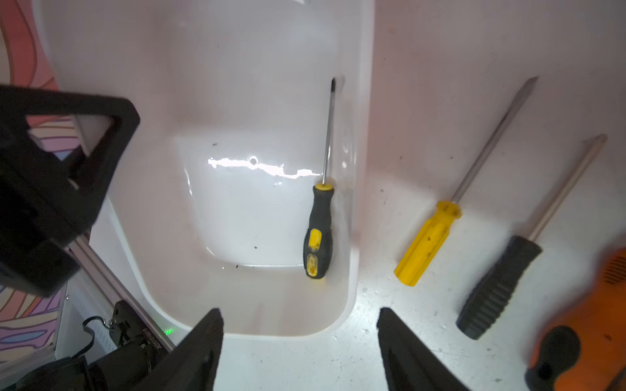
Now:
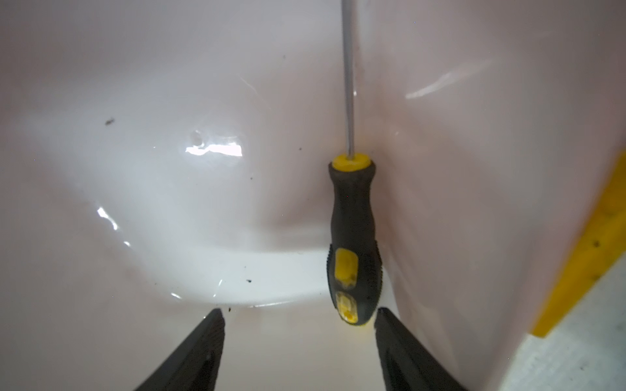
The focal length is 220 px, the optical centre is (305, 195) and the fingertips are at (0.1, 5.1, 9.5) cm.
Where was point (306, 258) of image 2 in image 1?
[292, 241]
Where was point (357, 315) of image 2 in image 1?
[317, 269]
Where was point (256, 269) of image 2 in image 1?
[261, 241]
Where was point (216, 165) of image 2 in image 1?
[258, 176]
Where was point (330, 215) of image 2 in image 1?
[310, 213]
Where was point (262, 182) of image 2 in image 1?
[279, 190]
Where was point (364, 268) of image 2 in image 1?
[323, 241]
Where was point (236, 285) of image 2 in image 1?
[246, 250]
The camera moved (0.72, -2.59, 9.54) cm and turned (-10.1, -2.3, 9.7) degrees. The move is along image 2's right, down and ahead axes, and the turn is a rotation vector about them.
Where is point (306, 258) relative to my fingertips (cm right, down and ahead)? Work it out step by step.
In image 1: (292, 241)
Lens distortion: small
With the camera's turn undone = (292, 241) rotated by (10.1, 2.3, -9.7) degrees = (306, 202)
Parallax in y = 202 - 258 = -56 px
Pixels from centre = 202 - 195 = 7 px
Depth = (focal length * move down - pixels from centre * move ahead) / parallax = (220 * (-2.59) - 7 * 9.54) / (-56) = (-569.8 - 66.78) / (-56) = -636.58 / (-56) = 11.4 cm
Right of the camera ≈ 0.0 cm
Down from the camera ≈ 3.1 cm
Offset = (right, down, depth) - fingertips = (0.0, 3.1, 11.4) - (0.1, 5.1, 9.5) = (-0.1, -2.0, 1.9) cm
Would closing now pinch that exact spot? no
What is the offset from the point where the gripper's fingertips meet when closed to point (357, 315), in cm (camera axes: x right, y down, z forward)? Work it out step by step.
In image 1: (317, 269)
Lens distortion: small
With the camera's turn undone = (317, 269) rotated by (10.1, 2.3, -9.7) degrees = (334, 225)
Parallax in y = 225 - 315 = -90 px
Pixels from centre = 225 - 195 = 30 px
Depth = (focal length * move down - pixels from centre * move ahead) / parallax = (220 * (-2.59) - 30 * 9.54) / (-90) = (-569.8 - 286.2) / (-90) = -856 / (-90) = 9.5 cm
Right of the camera ≈ 2.3 cm
Down from the camera ≈ 4.9 cm
Offset = (right, down, depth) - fingertips = (2.3, 4.9, 9.5) - (0.1, 5.1, 9.5) = (2.2, -0.2, 0.0) cm
Would closing now pinch that exact spot? maybe
